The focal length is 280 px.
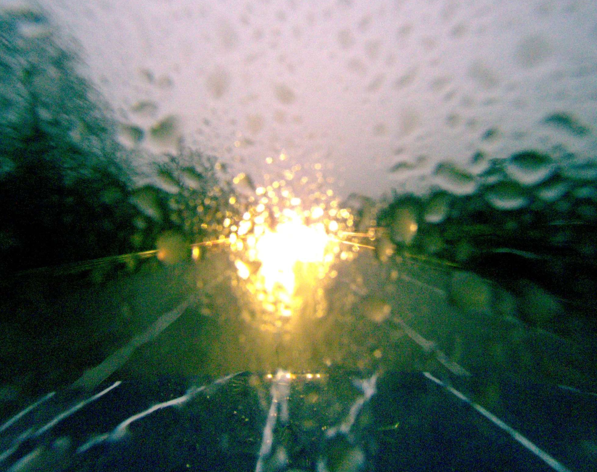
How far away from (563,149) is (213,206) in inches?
3303

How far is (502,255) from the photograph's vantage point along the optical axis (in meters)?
11.6

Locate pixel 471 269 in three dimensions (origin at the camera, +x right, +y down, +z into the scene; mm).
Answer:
(5652, 1110, 9518)

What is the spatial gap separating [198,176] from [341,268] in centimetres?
5042

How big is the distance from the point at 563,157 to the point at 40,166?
91745 mm

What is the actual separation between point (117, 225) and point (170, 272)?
24.3 feet

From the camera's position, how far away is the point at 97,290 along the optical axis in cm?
809

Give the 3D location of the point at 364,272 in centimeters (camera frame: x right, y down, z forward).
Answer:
(230, 128, 1001)

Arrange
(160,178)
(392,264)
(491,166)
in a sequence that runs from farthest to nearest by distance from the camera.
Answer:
(491,166)
(160,178)
(392,264)

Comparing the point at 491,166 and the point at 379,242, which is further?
the point at 491,166

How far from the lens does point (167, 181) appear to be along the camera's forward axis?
5626cm

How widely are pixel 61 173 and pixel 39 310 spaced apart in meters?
29.5

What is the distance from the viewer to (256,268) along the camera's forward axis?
12214 mm

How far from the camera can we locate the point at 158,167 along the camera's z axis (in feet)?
179

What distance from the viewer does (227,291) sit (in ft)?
24.8

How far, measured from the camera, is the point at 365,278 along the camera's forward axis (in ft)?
28.9

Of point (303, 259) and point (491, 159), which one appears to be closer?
point (303, 259)

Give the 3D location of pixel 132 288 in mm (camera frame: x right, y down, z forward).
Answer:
(-5089, 1601, 8252)

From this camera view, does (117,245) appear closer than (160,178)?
Yes

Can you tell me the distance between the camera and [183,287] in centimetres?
822

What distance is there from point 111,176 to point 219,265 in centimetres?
2652

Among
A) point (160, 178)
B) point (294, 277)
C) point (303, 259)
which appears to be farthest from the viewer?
point (160, 178)

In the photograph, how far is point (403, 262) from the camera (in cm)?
1241
